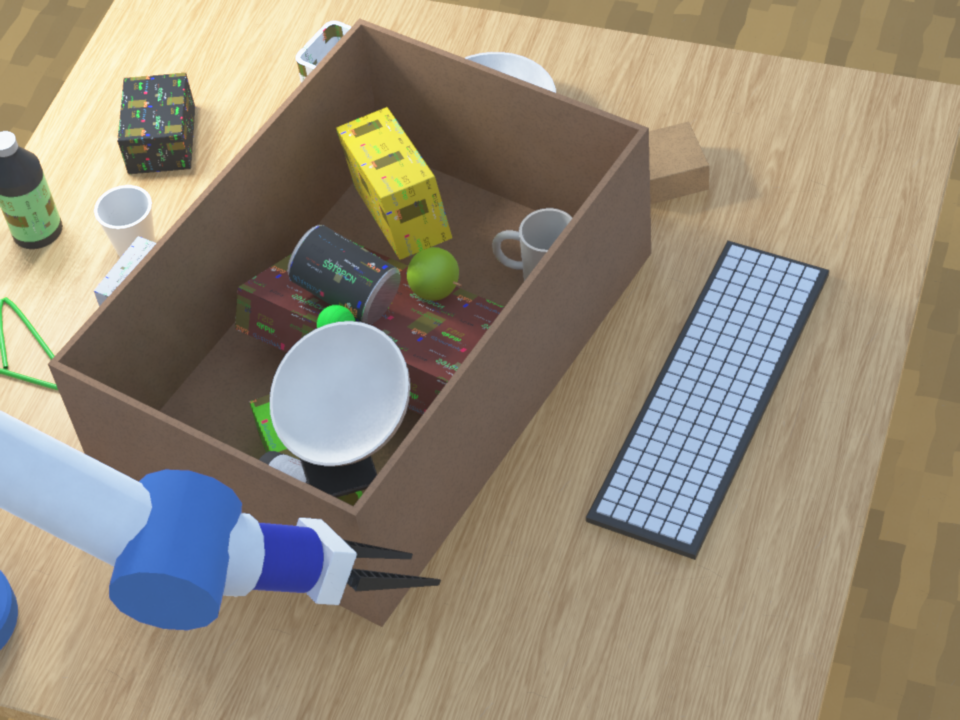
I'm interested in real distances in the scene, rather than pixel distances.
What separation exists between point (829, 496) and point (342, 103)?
2.508 ft

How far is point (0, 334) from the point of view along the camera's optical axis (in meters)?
2.46

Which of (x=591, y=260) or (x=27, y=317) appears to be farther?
(x=27, y=317)

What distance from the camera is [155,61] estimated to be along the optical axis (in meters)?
2.74

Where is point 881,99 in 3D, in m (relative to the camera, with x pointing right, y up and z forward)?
(0.517, 0.335, 2.589)

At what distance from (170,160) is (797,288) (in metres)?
0.82

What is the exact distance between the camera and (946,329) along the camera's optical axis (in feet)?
10.59

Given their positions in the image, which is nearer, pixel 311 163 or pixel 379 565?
pixel 379 565

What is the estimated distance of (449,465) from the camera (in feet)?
7.09

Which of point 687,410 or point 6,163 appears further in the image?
point 6,163

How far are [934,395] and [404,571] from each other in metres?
1.28

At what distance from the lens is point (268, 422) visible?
2264 mm

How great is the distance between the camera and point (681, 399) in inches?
90.65

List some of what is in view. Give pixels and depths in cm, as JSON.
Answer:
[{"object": "keyboard", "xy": [708, 400], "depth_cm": 229.9}]

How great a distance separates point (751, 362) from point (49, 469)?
2.885 ft

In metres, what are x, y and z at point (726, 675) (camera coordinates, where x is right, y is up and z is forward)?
(0.258, -0.330, 2.102)

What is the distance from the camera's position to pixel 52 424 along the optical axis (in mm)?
2376

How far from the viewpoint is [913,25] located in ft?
12.00
